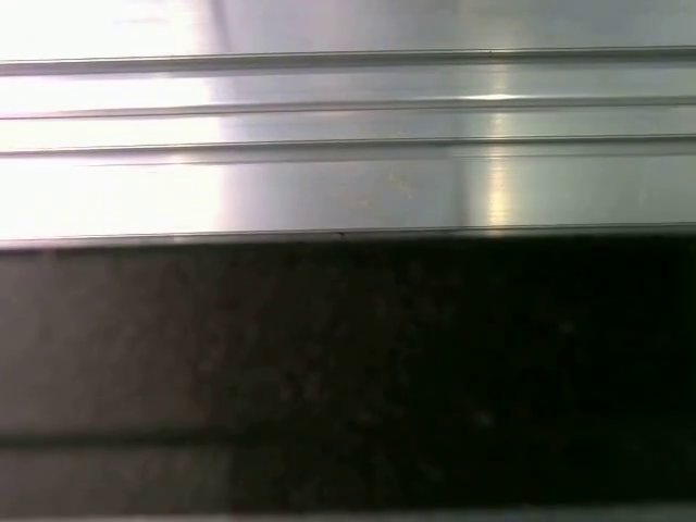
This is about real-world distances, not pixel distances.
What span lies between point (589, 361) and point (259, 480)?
10.7 centimetres

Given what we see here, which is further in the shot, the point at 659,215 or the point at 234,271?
the point at 659,215

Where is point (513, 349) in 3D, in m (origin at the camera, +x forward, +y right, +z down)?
(0.133, 0.051, 0.026)

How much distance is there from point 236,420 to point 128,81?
6.19 inches

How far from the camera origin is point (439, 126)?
192 millimetres

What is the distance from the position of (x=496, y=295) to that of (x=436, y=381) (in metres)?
0.034

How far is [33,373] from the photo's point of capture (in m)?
0.133

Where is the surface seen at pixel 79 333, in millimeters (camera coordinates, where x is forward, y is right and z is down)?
(136, -85, 21)

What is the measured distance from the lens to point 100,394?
132 millimetres

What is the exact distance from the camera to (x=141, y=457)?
13.0 centimetres

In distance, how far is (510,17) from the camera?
0.618 feet

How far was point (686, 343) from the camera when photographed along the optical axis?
0.133 m

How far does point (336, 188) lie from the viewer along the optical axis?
195 mm

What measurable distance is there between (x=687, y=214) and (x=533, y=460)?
0.473ft

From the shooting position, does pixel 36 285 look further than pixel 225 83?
No

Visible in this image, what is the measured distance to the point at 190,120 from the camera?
192mm
